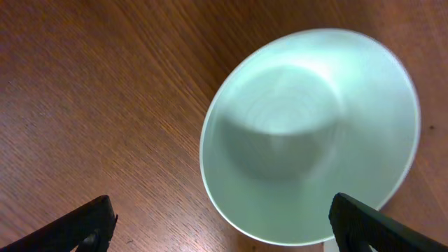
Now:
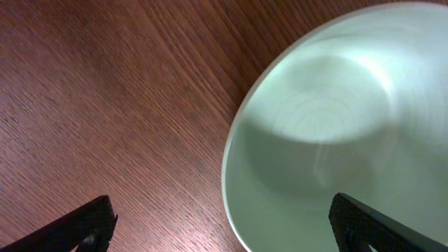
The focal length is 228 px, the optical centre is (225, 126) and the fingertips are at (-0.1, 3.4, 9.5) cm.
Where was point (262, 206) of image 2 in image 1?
[239, 189]
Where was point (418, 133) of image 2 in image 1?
[361, 124]
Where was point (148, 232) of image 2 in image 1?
[146, 217]
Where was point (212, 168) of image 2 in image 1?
[197, 160]
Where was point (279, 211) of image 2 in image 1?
[255, 192]
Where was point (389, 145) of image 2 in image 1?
[341, 135]
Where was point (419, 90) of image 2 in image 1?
[356, 91]
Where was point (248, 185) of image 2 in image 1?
[227, 171]
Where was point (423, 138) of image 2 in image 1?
[364, 129]
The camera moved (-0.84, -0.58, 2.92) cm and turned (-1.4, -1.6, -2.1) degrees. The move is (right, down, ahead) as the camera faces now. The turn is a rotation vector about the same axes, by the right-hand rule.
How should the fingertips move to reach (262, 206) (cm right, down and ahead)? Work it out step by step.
Same point in image 1: (239, 189)
Lens distortion: small
With the camera's turn undone = (239, 189) rotated by (1.4, 1.6, 2.1) degrees = (243, 184)
Parallax in y = 184 − 206 = -22 px
Pixels from centre = 184 − 126 = 58 px
Depth = (focal length × move down − pixels from centre × move ahead) / parallax = (228 × (-0.58) − 58 × 2.92) / (-22) = (-132.24 − 169.36) / (-22) = -301.6 / (-22) = 13.7 cm
Right of the camera = (x − centre x) × depth / focal length = (262 − 225) × 13.7 / 228 = 2.2 cm
Down from the camera = (y − centre y) × depth / focal length = (206 − 126) × 13.7 / 228 = 4.8 cm
Offset = (right, down, depth) − fingertips = (2.2, 4.8, 13.7) − (-0.1, 3.4, 9.5) = (2.3, 1.4, 4.2) cm
If I closed now, would that point be between the fingertips? no
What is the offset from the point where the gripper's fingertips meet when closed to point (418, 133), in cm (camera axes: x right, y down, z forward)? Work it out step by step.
Same point in image 1: (361, 124)
Lens distortion: small
With the camera's turn undone = (361, 124) rotated by (1.4, 1.6, 2.1) degrees = (370, 124)
Parallax in x = 370 − 418 = -48 px
Pixels from centre = 370 − 225 = 145 px
Depth = (focal length × move right − pixels from centre × move ahead) / parallax = (228 × (-0.84) − 145 × 2.92) / (-48) = (-191.52 − 423.4) / (-48) = -614.92 / (-48) = 12.8 cm
Right of the camera ≈ 11.0 cm
Down from the camera ≈ 0.4 cm
Offset = (right, down, depth) − fingertips = (11.0, 0.4, 12.8) − (-0.1, 3.4, 9.5) = (11.1, -3.0, 3.3) cm
If I closed now, would that point be between the fingertips? no
